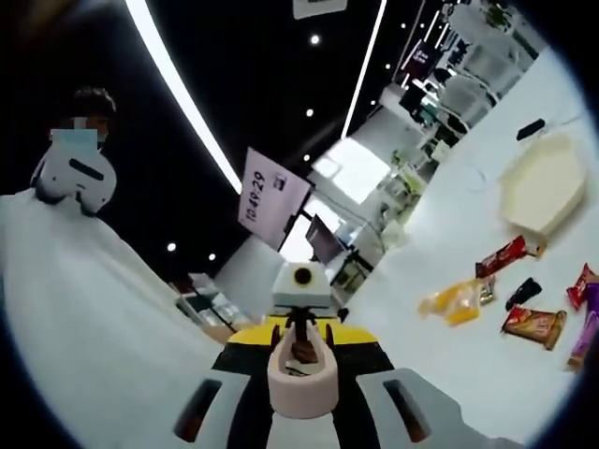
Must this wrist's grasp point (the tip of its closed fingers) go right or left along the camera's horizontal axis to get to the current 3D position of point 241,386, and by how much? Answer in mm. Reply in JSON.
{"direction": "left", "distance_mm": 31}

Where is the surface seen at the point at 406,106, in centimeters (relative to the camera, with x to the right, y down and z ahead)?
(200.4, -244.1, 287.6)

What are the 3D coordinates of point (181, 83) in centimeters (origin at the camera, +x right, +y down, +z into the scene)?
(-100.9, -123.3, 105.6)

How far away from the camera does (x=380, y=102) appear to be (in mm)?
4737

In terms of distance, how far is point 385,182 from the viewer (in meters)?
4.453

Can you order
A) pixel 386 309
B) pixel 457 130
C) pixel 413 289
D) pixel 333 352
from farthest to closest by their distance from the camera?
pixel 457 130 → pixel 386 309 → pixel 413 289 → pixel 333 352

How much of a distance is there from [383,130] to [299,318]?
6.011m

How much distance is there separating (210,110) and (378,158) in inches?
172.69

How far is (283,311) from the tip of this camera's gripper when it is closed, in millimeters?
138

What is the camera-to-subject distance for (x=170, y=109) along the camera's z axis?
5.027ft

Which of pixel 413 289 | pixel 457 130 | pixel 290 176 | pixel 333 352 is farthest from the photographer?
pixel 457 130

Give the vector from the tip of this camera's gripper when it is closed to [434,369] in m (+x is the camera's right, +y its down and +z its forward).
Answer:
(0.160, 0.122, 0.040)

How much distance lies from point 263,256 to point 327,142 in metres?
3.426

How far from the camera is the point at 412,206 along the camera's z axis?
375.6cm

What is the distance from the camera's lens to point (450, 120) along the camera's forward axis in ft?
7.953

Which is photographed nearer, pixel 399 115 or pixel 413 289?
pixel 413 289

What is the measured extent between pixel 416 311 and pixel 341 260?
0.590 metres

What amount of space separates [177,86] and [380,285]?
1943 mm

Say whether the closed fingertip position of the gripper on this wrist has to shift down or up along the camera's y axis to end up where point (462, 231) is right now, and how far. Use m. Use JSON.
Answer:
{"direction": "up", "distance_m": 0.057}

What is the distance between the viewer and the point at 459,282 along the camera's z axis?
23.6 cm

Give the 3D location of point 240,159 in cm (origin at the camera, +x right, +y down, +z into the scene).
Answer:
(-109.8, -127.5, 318.6)

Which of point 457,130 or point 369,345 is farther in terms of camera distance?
point 457,130

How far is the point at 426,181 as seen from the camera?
317.0cm

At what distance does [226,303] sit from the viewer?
307.4 centimetres

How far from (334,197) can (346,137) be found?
6.278ft

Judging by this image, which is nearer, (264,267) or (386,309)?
(386,309)

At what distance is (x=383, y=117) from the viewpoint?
16.052 ft
